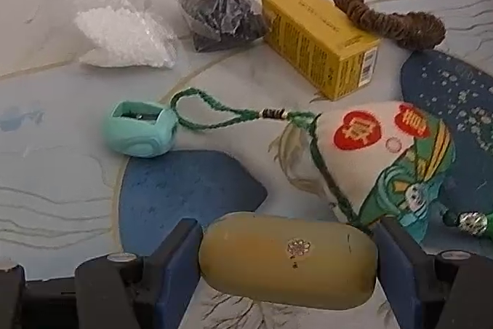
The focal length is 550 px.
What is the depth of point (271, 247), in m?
0.136
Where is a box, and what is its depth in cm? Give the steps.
Position in the image: (312, 34)
Endpoints: (292, 64), (341, 11)
Span in pixels = sqrt((341 - 292)**2 + (64 - 11)**2) = 72 px
Real span ~ 4.1 cm
Depth = focal length * real span / span in pixels = 550 * 4.1 / 72 = 31.3 cm
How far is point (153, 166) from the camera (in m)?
0.262
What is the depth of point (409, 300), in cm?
10.2
